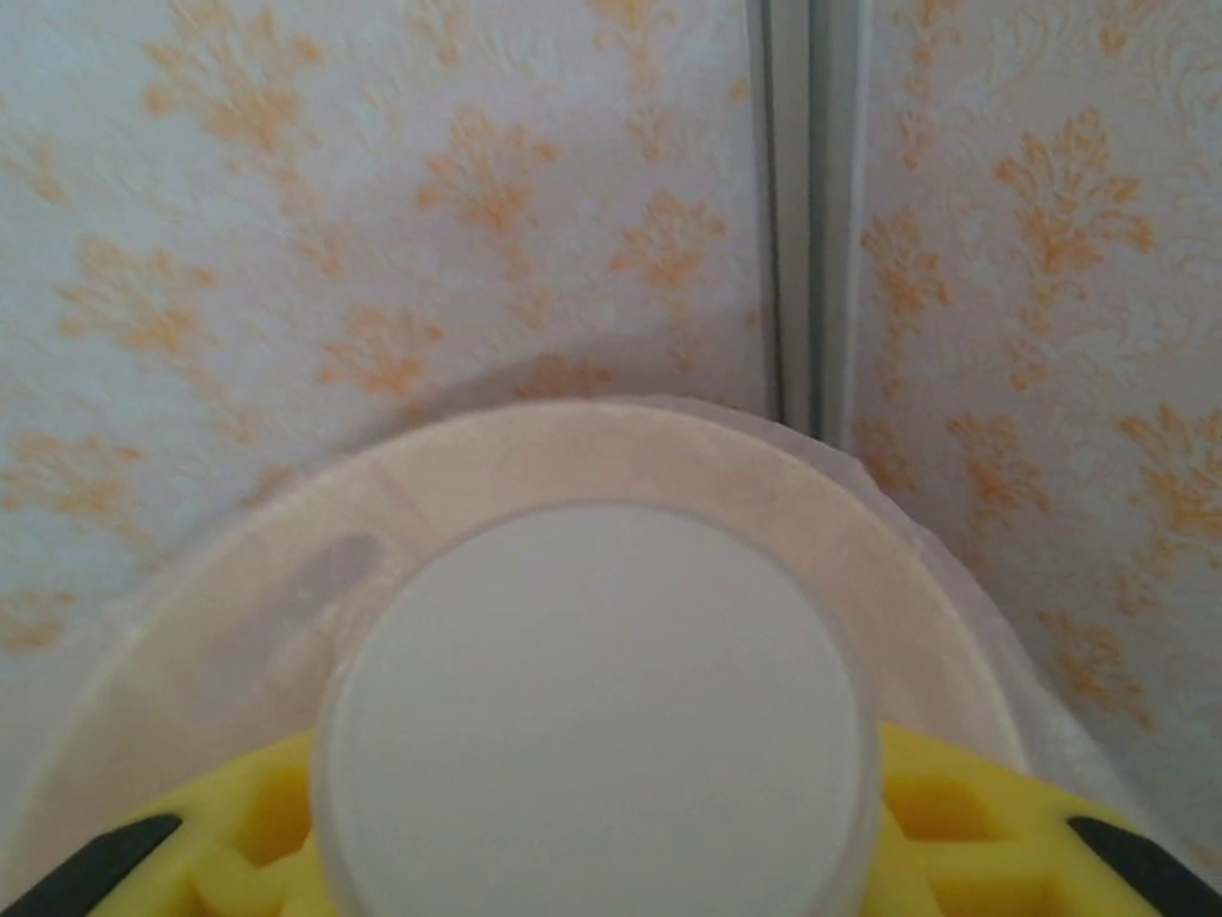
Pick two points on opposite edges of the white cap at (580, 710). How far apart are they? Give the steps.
True span ≈ 4.3 cm
Edge pixels: (327, 710), (862, 710)
Span in pixels = 862 - 327 = 535 px
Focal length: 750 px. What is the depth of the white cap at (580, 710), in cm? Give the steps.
Depth = focal length · true span / span in pixels = 750 · 4.3 / 535 = 6.0 cm
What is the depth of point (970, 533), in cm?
36.0
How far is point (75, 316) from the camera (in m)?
0.279
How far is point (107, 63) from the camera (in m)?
0.235
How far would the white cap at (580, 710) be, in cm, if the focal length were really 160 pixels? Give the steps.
Depth = focal length · true span / span in pixels = 160 · 4.3 / 535 = 1.3 cm
